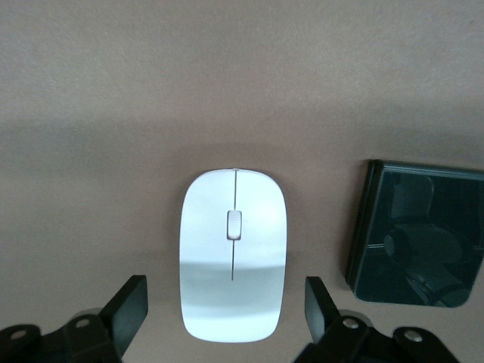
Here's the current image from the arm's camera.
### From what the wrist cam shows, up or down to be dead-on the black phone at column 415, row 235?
Up.

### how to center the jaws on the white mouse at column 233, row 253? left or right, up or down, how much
0.5cm right and 2.8cm up.

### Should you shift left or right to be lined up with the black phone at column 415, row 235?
Right.

